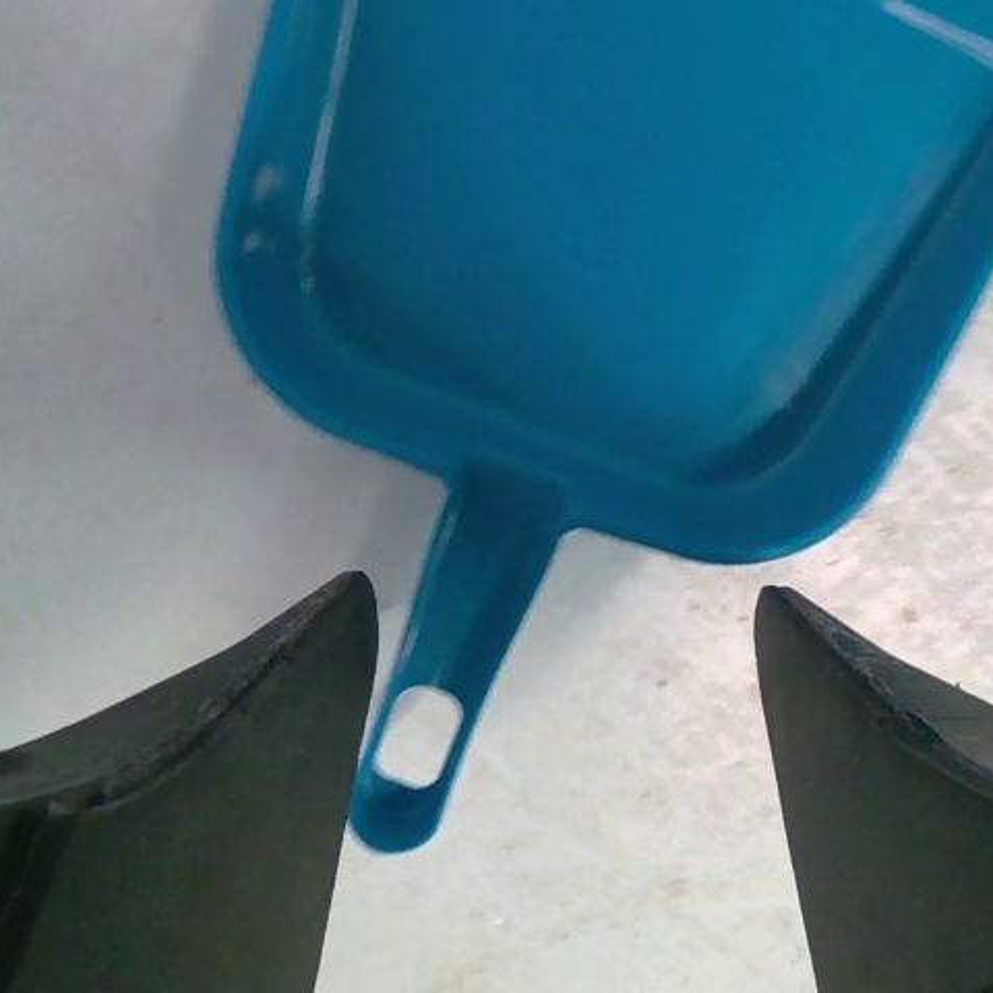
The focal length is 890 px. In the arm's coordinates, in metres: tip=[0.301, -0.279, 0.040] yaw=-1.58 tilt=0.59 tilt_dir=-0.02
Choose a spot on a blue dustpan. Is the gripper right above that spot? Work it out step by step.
Blue dustpan: pixel (617, 226)
Going straight down, the gripper lands at: (560, 566)
Gap right in the image: about 0.010 m
Gap up in the image: about 0.060 m
Image right, in the arm's axes = (cos(yaw), sin(yaw)) = (cos(-1.58), sin(-1.58)) = (-0.009, -1.000)
Image up, in the arm's axes = (-sin(yaw), cos(yaw)) = (1.000, -0.009)
Move = gap right * image right + gap up * image up = 0.010 * (-0.009, -1.000) + 0.060 * (1.000, -0.009) = (0.060, -0.011) m
Target = tip + move = (0.301, -0.279) + (0.060, -0.011) = (0.361, -0.290) m
Length of the move = sqrt(0.060^2 + (-0.011)^2) = 0.061 m
Lined up (within 0.02 m)? 0.061 >= 0.02, so no
